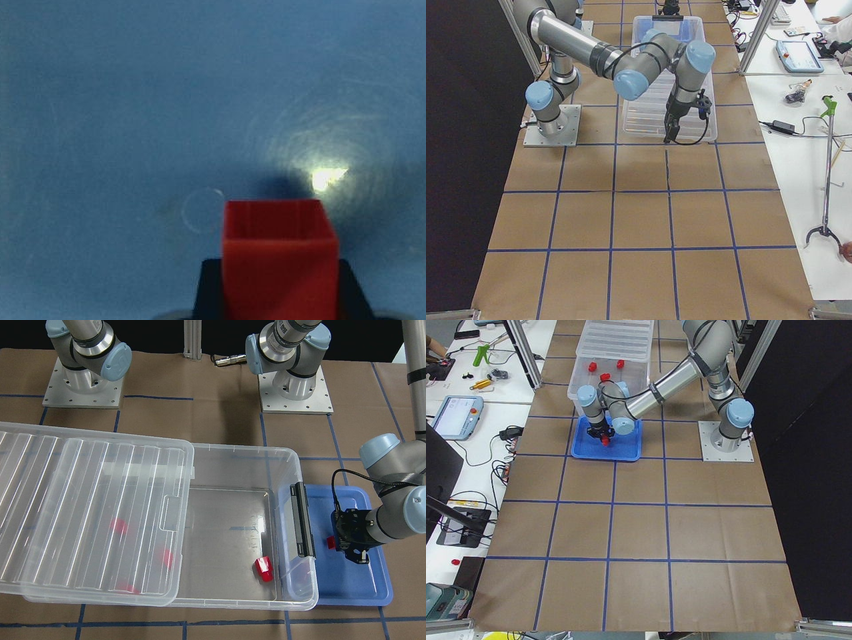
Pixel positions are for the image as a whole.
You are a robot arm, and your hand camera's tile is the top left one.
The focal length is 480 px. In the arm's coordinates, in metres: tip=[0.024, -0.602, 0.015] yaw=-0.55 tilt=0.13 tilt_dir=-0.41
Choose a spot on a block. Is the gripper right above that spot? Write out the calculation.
Block: at (278, 271)
Going straight down, the gripper lands at: (279, 285)
Gap right in the picture ≈ -0.005 m
Gap up in the picture ≈ 0.016 m
Picture right, in the arm's axes = (cos(yaw), sin(yaw)) = (cos(-0.55), sin(-0.55)) = (0.853, -0.523)
Picture up, in the arm's axes = (-sin(yaw), cos(yaw)) = (0.523, 0.853)
Move = gap right · picture right + gap up · picture up = -0.005 · (0.853, -0.523) + 0.016 · (0.523, 0.853) = (0.004, 0.016) m
New position = tip + move = (0.024, -0.602) + (0.004, 0.016) = (0.028, -0.586) m
Distance to move = √(0.004² + 0.016²) = 0.016 m
Lined up (within 0.02 m)? 0.016 < 0.02, so yes
